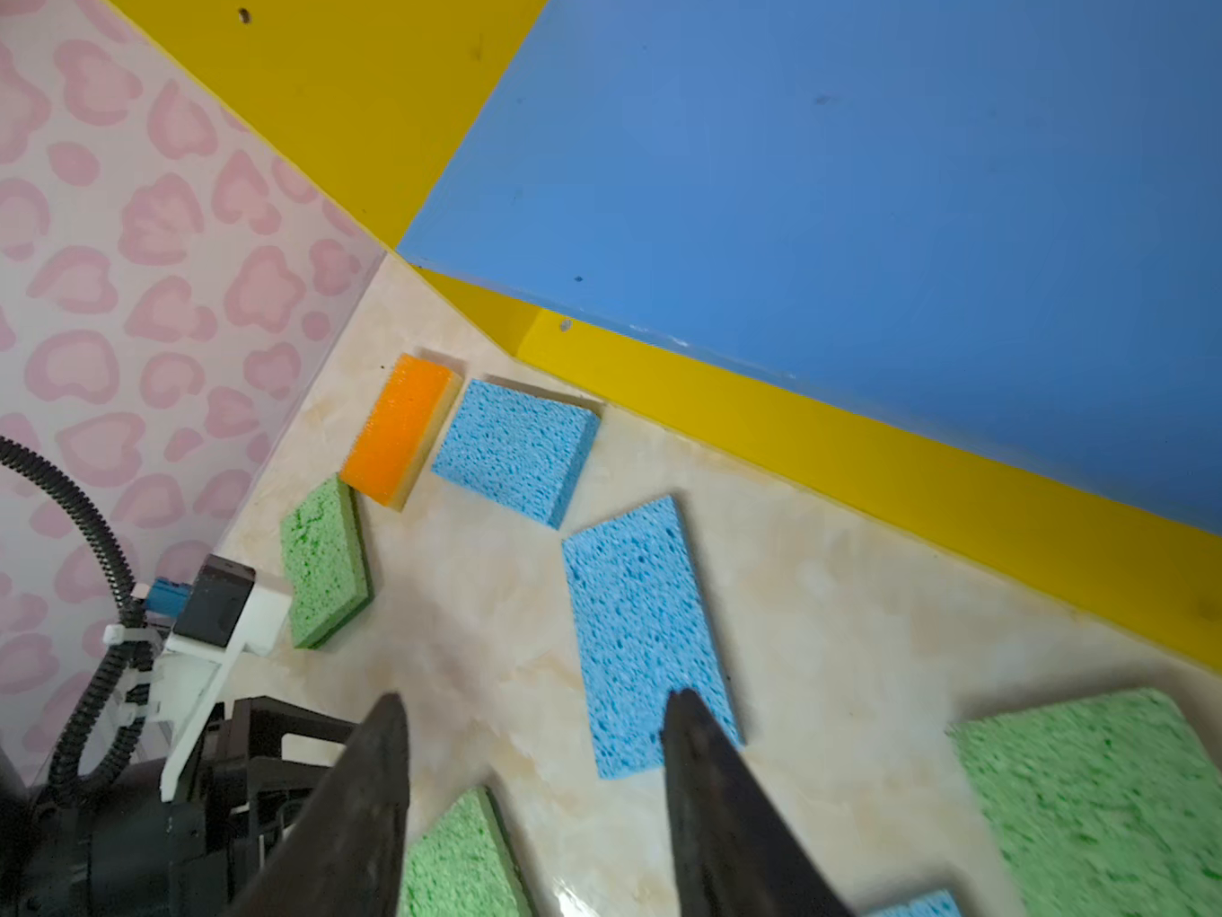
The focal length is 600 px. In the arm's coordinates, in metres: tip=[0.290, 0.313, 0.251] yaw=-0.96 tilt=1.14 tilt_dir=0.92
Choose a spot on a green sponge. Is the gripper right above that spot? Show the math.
Green sponge: pixel (318, 529)
Spot straight below the gripper: (835, 772)
Error right in the picture ≈ -0.348 m
Error up in the picture ≈ 0.168 m
Picture right, in the arm's axes = (cos(yaw), sin(yaw)) = (cos(-0.96), sin(-0.96)) = (0.574, -0.819)
Picture up, in the arm's axes = (-sin(yaw), cos(yaw)) = (0.819, 0.574)
Move = error right × picture right + error up × picture up = -0.348 × (0.574, -0.819) + 0.168 × (0.819, 0.574) = (-0.062, 0.381) m
Goal = tip + move = (0.290, 0.313) + (-0.062, 0.381) = (0.228, 0.694) m
Distance to move = √((-0.062)² + 0.381²) = 0.386 m
Lined up (within 0.02 m)? 0.386 ≥ 0.02, so no
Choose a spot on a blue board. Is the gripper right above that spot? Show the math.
Blue board: pixel (977, 166)
Spot straight below the gripper: (835, 772)
Error right in the picture ≈ 0.109 m
Error up in the picture ≈ 0.147 m
Picture right, in the arm's axes = (cos(yaw), sin(yaw)) = (cos(-0.96), sin(-0.96)) = (0.574, -0.819)
Picture up, in the arm's axes = (-sin(yaw), cos(yaw)) = (0.819, 0.574)
Move = error right × picture right + error up × picture up = 0.109 × (0.574, -0.819) + 0.147 × (0.819, 0.574) = (0.183, -0.005) m
Goal = tip + move = (0.290, 0.313) + (0.183, -0.005) = (0.473, 0.308) m
Distance to move = √(0.183² + (-0.005)²) = 0.183 m
Lined up (within 0.02 m)? 0.183 ≥ 0.02, so no
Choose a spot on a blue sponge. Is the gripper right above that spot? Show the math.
Blue sponge: pixel (641, 627)
Spot straight below the gripper: (835, 772)
Error right in the picture ≈ -0.078 m
Error up in the picture ≈ 0.063 m
Picture right, in the arm's axes = (cos(yaw), sin(yaw)) = (cos(-0.96), sin(-0.96)) = (0.574, -0.819)
Picture up, in the arm's axes = (-sin(yaw), cos(yaw)) = (0.819, 0.574)
Move = error right × picture right + error up × picture up = -0.078 × (0.574, -0.819) + 0.063 × (0.819, 0.574) = (0.007, 0.100) m
Goal = tip + move = (0.290, 0.313) + (0.007, 0.100) = (0.297, 0.413) m
Distance to move = √(0.007² + 0.100²) = 0.100 m
Lined up (within 0.02 m)? 0.100 ≥ 0.02, so no
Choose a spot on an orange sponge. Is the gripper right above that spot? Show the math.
Orange sponge: pixel (408, 413)
Spot straight below the gripper: (835, 772)
Error right in the picture ≈ -0.259 m
Error up in the picture ≈ 0.241 m
Picture right, in the arm's axes = (cos(yaw), sin(yaw)) = (cos(-0.96), sin(-0.96)) = (0.574, -0.819)
Picture up, in the arm's axes = (-sin(yaw), cos(yaw)) = (0.819, 0.574)
Move = error right × picture right + error up × picture up = -0.259 × (0.574, -0.819) + 0.241 × (0.819, 0.574) = (0.049, 0.350) m
Goal = tip + move = (0.290, 0.313) + (0.049, 0.350) = (0.339, 0.663) m
Distance to move = √(0.049² + 0.350²) = 0.353 m
Lined up (within 0.02 m)? 0.353 ≥ 0.02, so no
